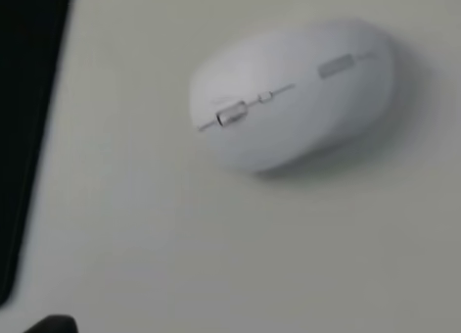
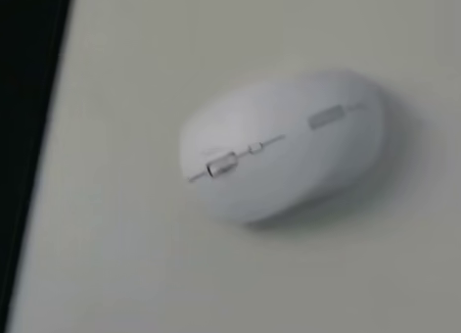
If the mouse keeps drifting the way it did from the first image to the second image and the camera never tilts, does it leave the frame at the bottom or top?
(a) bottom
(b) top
a
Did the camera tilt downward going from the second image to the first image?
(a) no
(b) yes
b
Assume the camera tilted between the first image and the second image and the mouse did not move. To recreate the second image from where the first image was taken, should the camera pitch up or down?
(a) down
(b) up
b
